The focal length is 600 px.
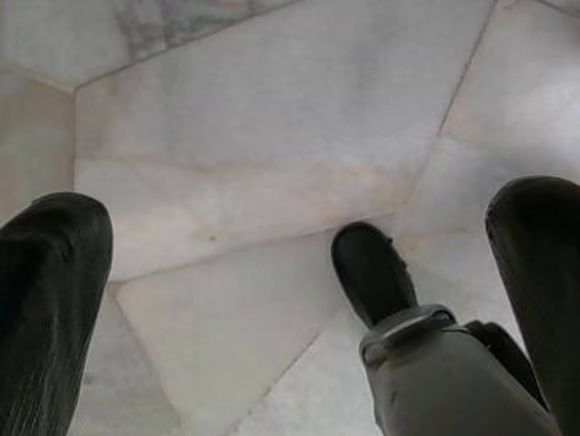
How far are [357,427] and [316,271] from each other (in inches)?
7.15

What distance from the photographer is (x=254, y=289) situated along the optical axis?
2.201 feet

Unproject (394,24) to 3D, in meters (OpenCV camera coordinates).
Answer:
(0.110, -0.205, 0.624)

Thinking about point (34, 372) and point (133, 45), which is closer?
point (34, 372)

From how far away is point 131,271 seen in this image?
67.9cm

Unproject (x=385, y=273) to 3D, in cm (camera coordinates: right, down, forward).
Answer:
(9.6, 5.6, 61.2)

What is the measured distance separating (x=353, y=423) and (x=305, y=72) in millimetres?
393

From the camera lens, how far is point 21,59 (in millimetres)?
654

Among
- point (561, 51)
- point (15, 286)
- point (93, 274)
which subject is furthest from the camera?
point (561, 51)

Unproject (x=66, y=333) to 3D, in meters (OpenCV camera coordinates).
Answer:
(-0.030, 0.016, 0.080)

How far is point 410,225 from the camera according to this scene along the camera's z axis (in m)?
0.651

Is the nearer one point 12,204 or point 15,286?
point 15,286

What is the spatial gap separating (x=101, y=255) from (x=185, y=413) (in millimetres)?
643

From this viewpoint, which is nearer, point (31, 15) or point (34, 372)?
point (34, 372)

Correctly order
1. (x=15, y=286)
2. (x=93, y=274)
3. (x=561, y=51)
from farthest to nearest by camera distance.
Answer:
1. (x=561, y=51)
2. (x=93, y=274)
3. (x=15, y=286)

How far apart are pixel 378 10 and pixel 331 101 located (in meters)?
0.107

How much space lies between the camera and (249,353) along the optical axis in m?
0.680

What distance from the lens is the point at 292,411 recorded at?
2.250 feet

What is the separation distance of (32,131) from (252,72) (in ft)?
0.865

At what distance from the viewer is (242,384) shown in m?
0.686

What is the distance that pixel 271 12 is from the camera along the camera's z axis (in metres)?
0.629

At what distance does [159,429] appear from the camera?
700 millimetres
